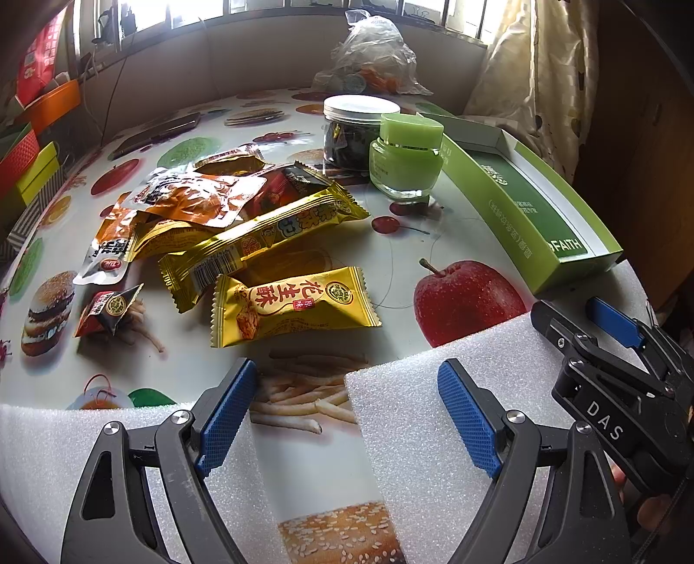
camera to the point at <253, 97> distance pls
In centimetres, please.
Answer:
41.7 centimetres
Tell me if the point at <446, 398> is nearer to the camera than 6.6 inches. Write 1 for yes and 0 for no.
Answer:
1
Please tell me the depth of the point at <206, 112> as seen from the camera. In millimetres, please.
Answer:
371 millimetres
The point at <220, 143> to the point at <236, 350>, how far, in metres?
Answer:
0.273 metres
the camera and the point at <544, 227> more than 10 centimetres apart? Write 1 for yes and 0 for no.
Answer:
1
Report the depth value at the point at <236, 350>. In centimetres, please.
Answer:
12.5 centimetres
